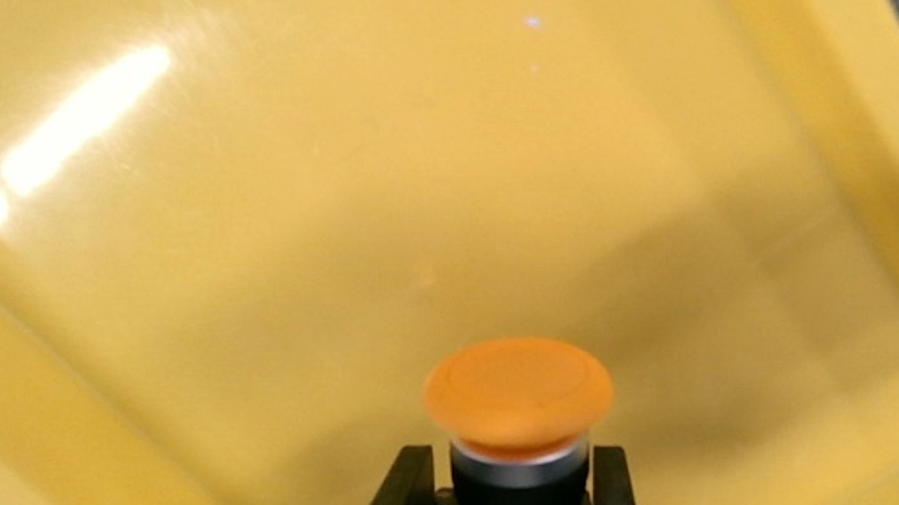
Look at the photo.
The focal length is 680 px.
estimated width of the yellow-capped button - 4 centimetres
measured distance the yellow-capped button at pixel (519, 400) to the yellow tray at pixel (343, 106) - 9 centimetres
less depth (the yellow-capped button vs the yellow tray) - the yellow-capped button
